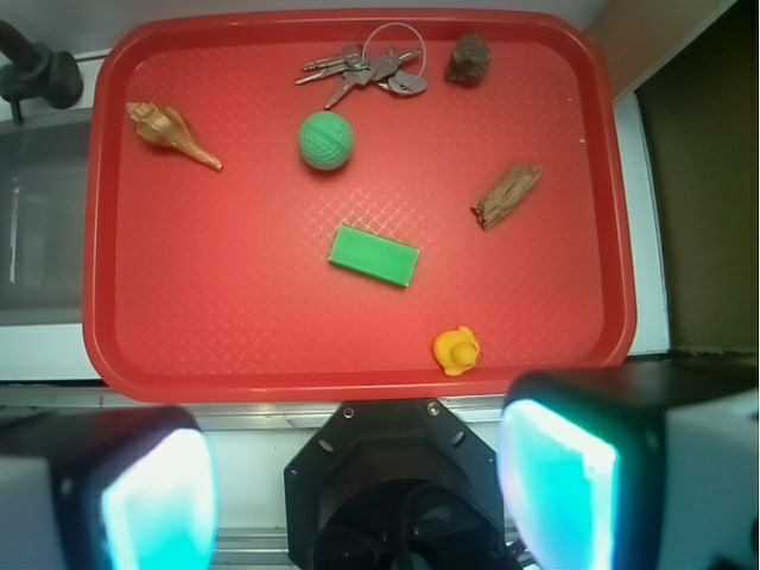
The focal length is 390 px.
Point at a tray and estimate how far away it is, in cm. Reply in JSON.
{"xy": [238, 344], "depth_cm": 28.7}
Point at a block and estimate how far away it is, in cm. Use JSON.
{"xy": [374, 254], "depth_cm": 28.0}
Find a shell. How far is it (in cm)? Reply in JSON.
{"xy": [172, 131], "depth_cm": 27.9}
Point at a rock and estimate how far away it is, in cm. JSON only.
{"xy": [469, 58], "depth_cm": 27.8}
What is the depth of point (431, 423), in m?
0.26
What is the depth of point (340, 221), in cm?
29.5
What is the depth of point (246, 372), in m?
0.28
